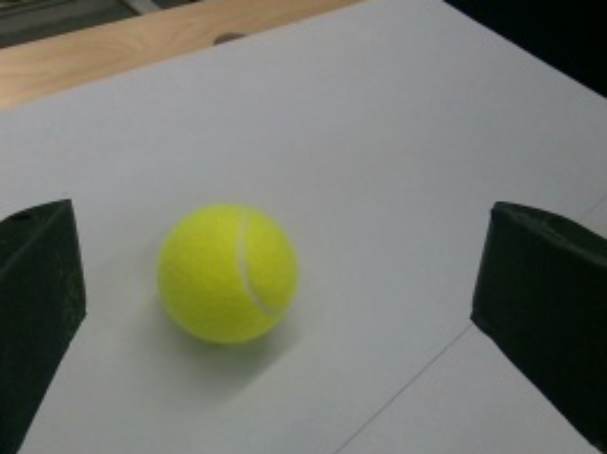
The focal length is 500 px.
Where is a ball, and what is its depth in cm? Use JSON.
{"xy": [225, 274], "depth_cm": 21.1}
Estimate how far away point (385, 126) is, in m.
0.394
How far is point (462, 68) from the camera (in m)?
0.476
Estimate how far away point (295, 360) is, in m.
0.256
